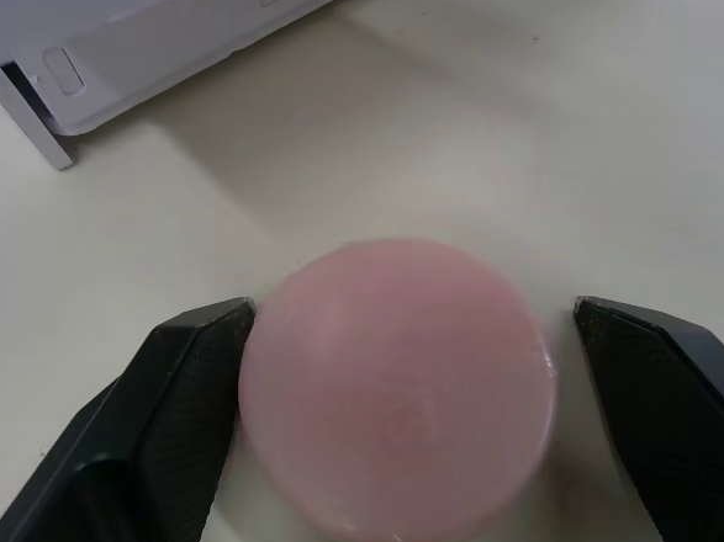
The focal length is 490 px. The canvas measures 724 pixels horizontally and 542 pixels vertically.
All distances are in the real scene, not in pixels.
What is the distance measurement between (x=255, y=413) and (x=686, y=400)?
0.204ft

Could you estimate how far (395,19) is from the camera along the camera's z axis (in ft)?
0.552

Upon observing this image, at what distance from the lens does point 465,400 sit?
7.4 centimetres

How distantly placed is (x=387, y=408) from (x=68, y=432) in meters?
0.043

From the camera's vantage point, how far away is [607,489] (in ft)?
0.279

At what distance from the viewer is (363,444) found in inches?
2.85

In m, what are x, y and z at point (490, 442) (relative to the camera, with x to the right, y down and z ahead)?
(0.019, 0.025, 0.071)

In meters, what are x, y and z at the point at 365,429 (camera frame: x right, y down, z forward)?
(0.000, 0.024, 0.074)

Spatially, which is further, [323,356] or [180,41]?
[180,41]

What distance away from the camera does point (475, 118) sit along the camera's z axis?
139 millimetres

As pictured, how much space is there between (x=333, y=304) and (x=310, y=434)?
2.2 centimetres

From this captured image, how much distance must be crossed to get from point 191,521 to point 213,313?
0.032m

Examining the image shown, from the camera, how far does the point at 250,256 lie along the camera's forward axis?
117mm

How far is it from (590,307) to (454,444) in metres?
0.040

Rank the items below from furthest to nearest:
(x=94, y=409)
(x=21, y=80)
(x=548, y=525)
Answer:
(x=21, y=80)
(x=548, y=525)
(x=94, y=409)

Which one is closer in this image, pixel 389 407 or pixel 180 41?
pixel 389 407

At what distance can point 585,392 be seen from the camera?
9.5 cm

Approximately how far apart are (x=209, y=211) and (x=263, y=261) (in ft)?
0.078

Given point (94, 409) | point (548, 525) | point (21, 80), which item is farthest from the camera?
point (21, 80)

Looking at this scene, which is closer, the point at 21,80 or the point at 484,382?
the point at 484,382

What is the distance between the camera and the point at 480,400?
2.92 inches

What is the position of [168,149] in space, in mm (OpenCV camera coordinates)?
(-56, -35, 140)

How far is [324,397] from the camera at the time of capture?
76 millimetres
